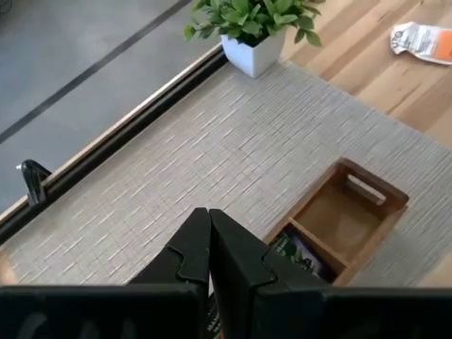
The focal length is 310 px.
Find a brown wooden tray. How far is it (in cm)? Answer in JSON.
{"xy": [348, 210], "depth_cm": 33.5}
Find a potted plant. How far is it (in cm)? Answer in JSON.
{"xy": [250, 23], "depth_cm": 34.8}
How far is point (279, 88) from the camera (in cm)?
44.0
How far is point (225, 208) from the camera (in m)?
0.376
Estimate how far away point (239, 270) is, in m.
0.069
